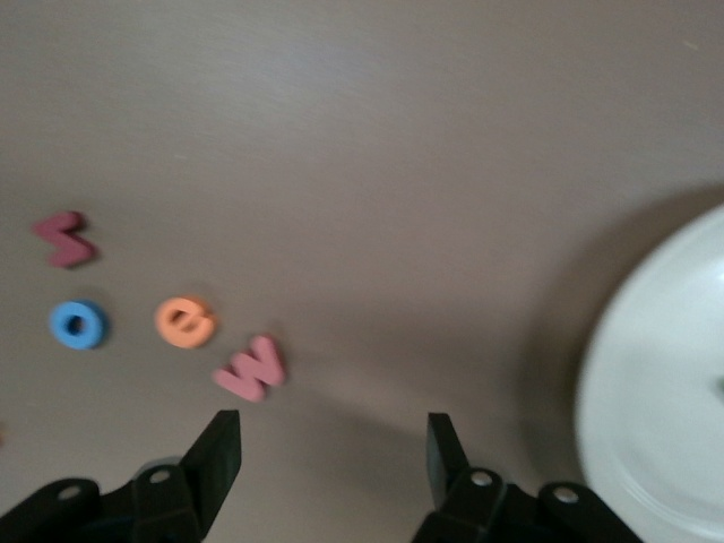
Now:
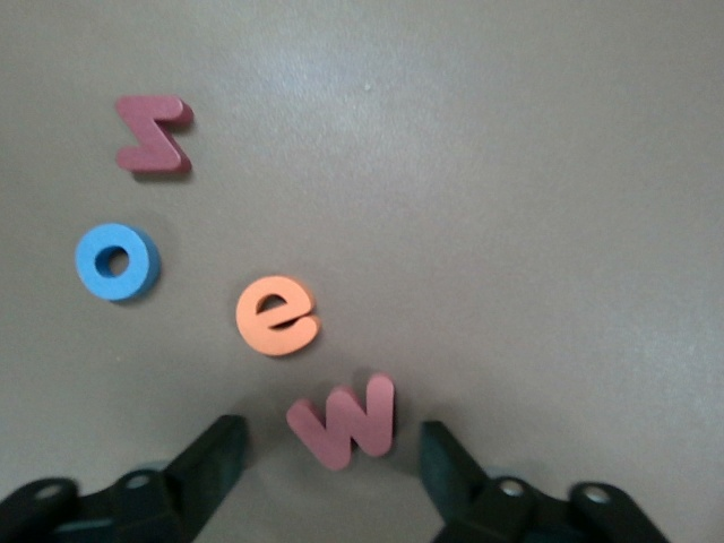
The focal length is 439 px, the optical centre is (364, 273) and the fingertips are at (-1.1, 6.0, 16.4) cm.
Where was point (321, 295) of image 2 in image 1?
[211, 300]
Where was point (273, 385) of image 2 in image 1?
[201, 364]
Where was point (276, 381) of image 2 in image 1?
[202, 361]
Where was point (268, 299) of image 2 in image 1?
[176, 314]
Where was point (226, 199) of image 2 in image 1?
[129, 261]
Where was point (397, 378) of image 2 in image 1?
[276, 334]
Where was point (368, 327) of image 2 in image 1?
[245, 309]
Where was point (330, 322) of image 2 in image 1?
[222, 315]
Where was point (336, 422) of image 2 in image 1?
[244, 372]
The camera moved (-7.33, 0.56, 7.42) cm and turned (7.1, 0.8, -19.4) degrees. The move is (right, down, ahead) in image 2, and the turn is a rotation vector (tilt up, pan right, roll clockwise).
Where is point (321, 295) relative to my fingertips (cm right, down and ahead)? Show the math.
Match in image 1: (211, 300)
Lens distortion: small
Without the rotation = (211, 300) rotated by (-7.1, -0.8, 19.4) degrees = (193, 300)
Shift in x = 193 − 321 = -128 px
Pixels from centre = 193 − 364 = -171 px
Depth = (focal length × move right − pixels from centre × move ahead) / shift = (439 × (-7.33) − (-171) × 7.42) / (-128) = (-3217.87 − (-1268.82)) / (-128) = -1949.05 / (-128) = 15.2 cm
Right of the camera = (x − centre x) × depth / focal length = (321 − 364) × 15.2 / 439 = -1.5 cm
Down from the camera = (y − centre y) × depth / focal length = (295 − 273) × 15.2 / 439 = 0.8 cm
Offset = (right, down, depth) − fingertips = (-1.5, 0.8, 15.2) − (-1.1, 6.0, 16.4) = (-0.4, -5.2, -1.2) cm
If I closed now, would that point be between the fingertips? no
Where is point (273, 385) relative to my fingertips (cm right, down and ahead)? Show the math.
Match in image 1: (201, 364)
Lens distortion: small
Without the rotation = (201, 364) rotated by (-7.1, -0.8, 19.4) degrees = (159, 359)
Shift in x = 159 − 273 = -114 px
Pixels from centre = 159 − 364 = -205 px
Depth = (focal length × move right − pixels from centre × move ahead) / shift = (439 × (-7.33) − (-205) × 7.42) / (-114) = (-3217.87 − (-1521.1)) / (-114) = -1696.77 / (-114) = 14.9 cm
Right of the camera = (x − centre x) × depth / focal length = (273 − 364) × 14.9 / 439 = -3.1 cm
Down from the camera = (y − centre y) × depth / focal length = (385 − 273) × 14.9 / 439 = 3.8 cm
Offset = (right, down, depth) − fingertips = (-3.1, 3.8, 14.9) − (-1.1, 6.0, 16.4) = (-2.0, -2.2, -1.5) cm
If I closed now, would that point be between the fingertips? no
